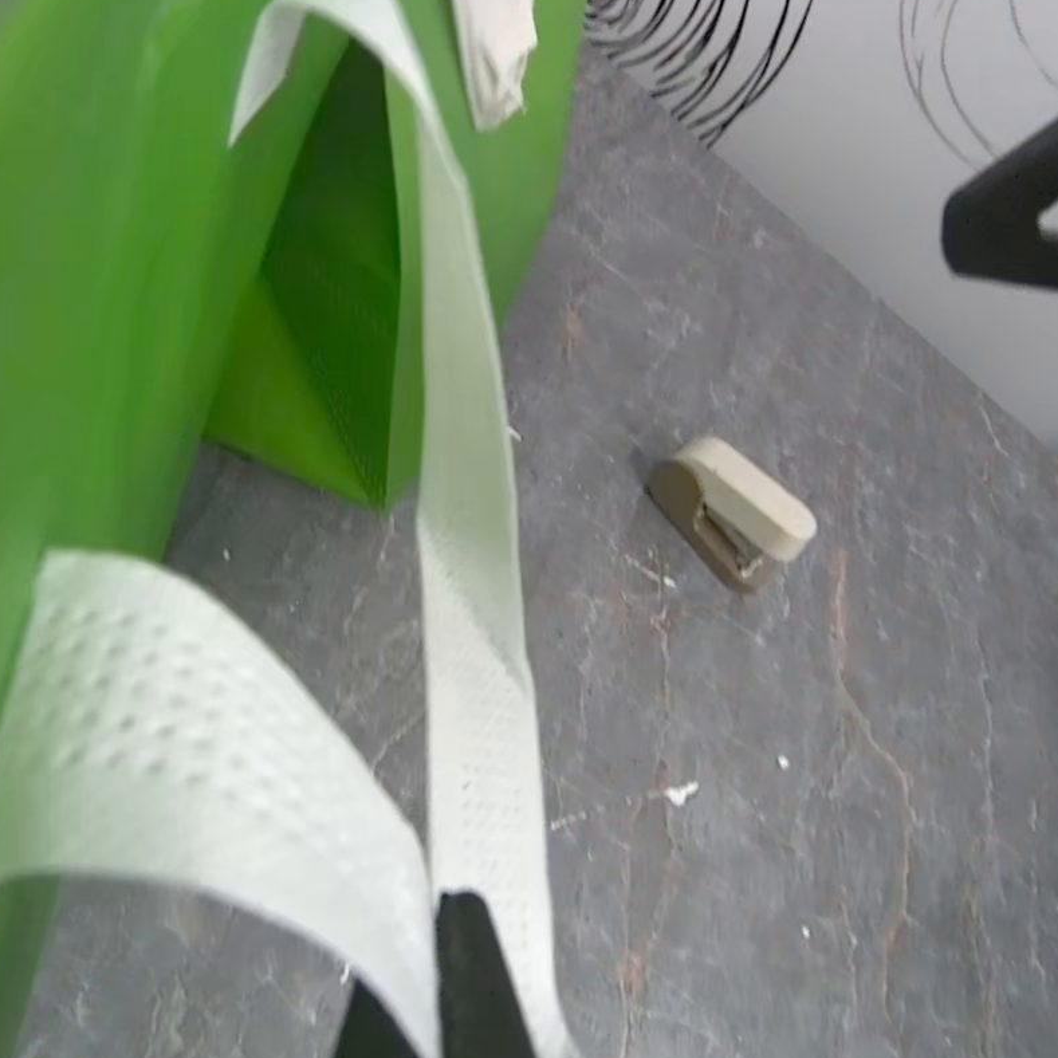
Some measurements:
- Planning a pinch grasp on the small beige stapler: how wide is it? Roughly is fine. Don't use digits.
- Four centimetres.
